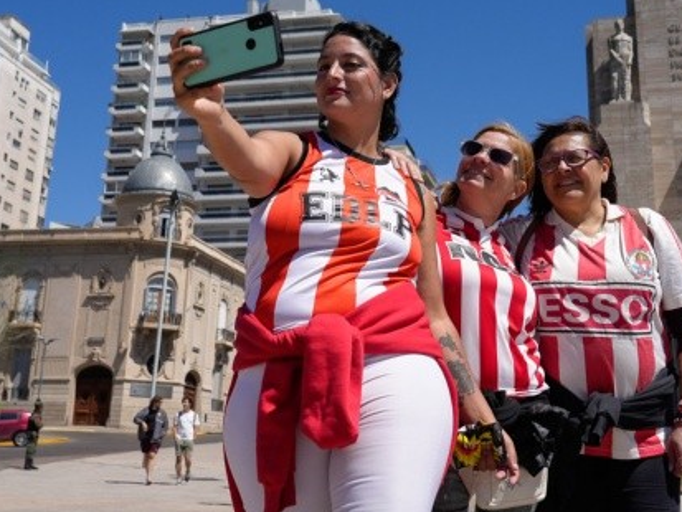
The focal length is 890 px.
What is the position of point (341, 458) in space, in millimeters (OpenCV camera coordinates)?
(1, 458, 2037)

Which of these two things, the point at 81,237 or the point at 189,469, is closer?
the point at 189,469

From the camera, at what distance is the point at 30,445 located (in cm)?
1779

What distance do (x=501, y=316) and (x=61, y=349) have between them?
150ft

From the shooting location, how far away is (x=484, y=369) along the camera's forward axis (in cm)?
286

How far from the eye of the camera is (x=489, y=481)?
264cm

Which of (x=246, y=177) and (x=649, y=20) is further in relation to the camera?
(x=649, y=20)

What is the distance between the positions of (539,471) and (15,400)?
47.8m

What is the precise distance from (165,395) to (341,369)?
45.3 meters

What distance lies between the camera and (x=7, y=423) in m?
30.9

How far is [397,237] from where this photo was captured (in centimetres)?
230

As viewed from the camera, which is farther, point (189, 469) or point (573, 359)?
point (189, 469)

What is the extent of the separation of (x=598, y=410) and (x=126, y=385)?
44003 millimetres

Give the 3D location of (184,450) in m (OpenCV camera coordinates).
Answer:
(-2.95, 3.66, 17.13)

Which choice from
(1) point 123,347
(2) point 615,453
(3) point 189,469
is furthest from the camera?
(1) point 123,347

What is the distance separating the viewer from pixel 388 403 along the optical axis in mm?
2074

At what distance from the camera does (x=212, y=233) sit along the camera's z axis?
76.5m

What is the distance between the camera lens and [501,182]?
3215mm

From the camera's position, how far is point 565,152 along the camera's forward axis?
3333 mm

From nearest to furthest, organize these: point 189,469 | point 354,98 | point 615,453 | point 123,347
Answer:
1. point 354,98
2. point 615,453
3. point 189,469
4. point 123,347

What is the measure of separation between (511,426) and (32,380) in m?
46.8

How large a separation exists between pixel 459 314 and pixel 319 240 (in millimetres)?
845

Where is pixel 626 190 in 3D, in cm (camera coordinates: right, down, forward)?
(868, -198, 2652)
